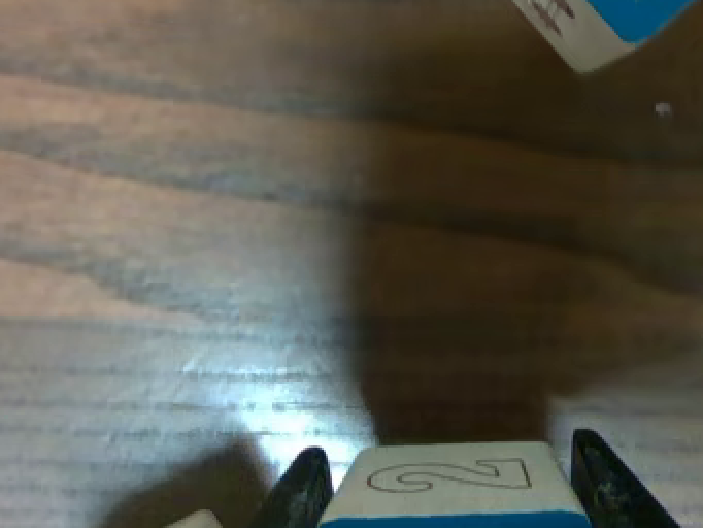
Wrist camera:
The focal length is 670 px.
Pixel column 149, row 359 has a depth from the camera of 0.12 metres.
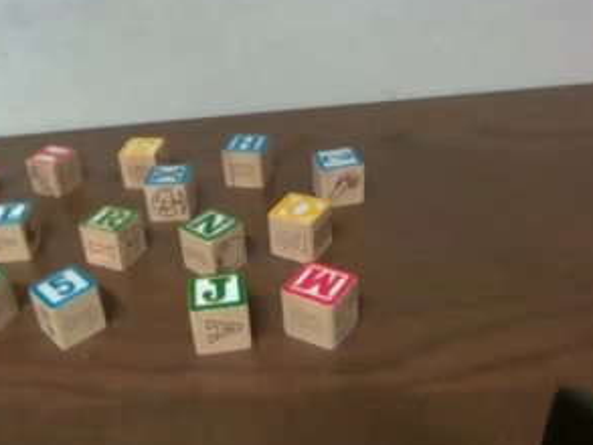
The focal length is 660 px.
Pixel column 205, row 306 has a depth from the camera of 0.33 metres.
